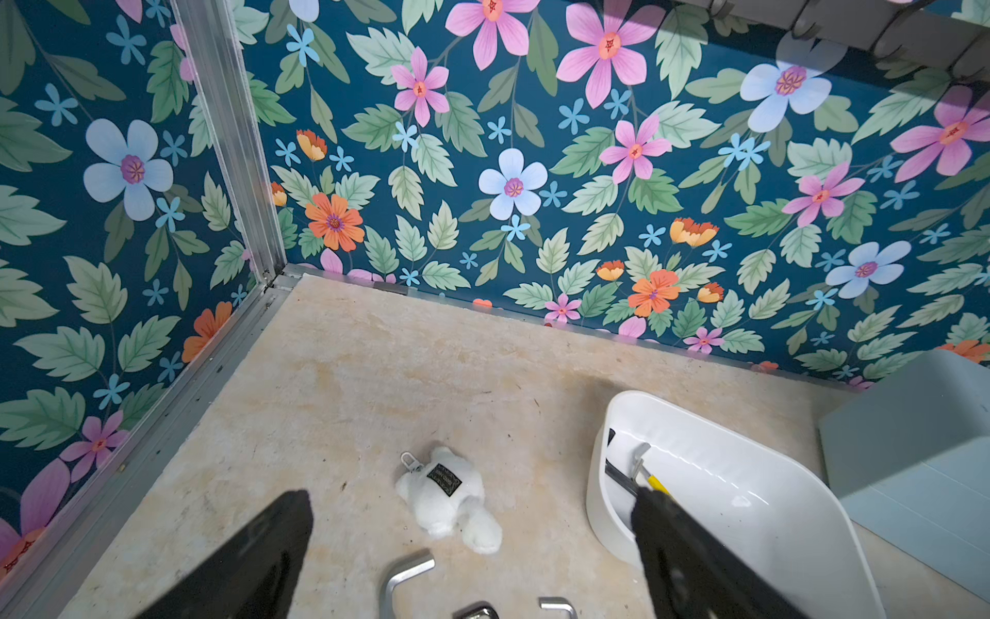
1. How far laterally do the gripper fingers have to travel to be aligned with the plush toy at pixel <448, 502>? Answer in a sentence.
Lining my fingers up with the plush toy at pixel <448, 502> takes a sideways move of 1.1 inches to the left.
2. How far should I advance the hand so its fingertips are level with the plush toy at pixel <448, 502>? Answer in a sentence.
For the fingertips to be even with the plush toy at pixel <448, 502>, the arm must advance 5.5 inches.
